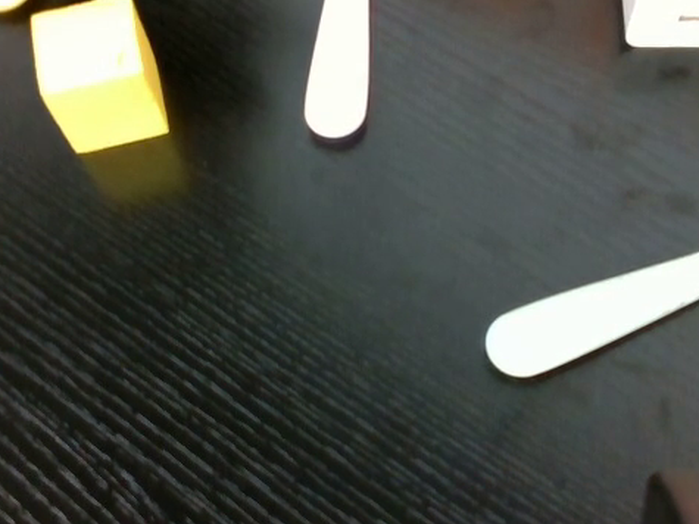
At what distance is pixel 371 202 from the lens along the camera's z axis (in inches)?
12.63

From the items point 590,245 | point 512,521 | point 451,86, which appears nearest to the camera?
point 512,521

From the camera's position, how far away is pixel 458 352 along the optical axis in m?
0.293

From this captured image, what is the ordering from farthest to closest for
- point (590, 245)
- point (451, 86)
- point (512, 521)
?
point (451, 86), point (590, 245), point (512, 521)

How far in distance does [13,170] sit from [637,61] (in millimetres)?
237

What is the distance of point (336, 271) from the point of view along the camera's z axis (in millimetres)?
309

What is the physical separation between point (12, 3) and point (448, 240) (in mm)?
204

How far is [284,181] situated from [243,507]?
118mm

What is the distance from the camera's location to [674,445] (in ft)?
0.902

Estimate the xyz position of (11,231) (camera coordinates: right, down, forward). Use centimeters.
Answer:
(-12.1, -1.1, 32.4)

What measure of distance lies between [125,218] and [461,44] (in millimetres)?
144

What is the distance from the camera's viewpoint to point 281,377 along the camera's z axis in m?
0.292

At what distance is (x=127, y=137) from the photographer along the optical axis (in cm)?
33.6

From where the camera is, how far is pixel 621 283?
0.297 m

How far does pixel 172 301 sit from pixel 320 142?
8.1cm

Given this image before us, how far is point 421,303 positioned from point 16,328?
0.453 ft

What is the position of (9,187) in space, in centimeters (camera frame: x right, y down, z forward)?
(-12.5, -2.7, 33.2)

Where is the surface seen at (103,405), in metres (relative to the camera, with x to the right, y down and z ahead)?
(-0.080, 0.047, 0.292)

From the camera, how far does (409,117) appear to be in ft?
1.104

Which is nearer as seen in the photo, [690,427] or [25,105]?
[690,427]

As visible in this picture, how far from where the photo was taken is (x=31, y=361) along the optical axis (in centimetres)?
30.0

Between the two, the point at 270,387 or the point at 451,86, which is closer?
the point at 270,387

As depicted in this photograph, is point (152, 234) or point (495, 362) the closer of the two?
point (495, 362)
